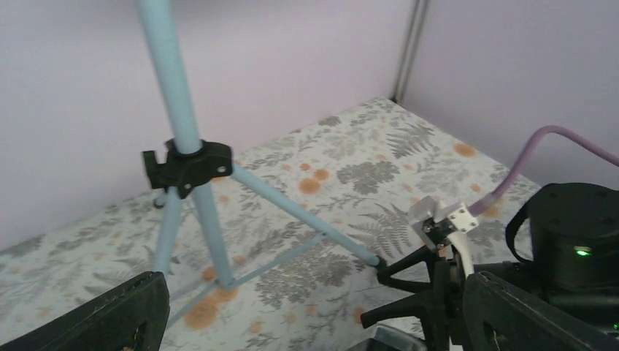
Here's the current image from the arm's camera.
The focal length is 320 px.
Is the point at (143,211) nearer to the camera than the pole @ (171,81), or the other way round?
the pole @ (171,81)
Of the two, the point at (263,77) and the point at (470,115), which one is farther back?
the point at (470,115)
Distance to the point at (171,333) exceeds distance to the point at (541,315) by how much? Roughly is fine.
about 33 cm
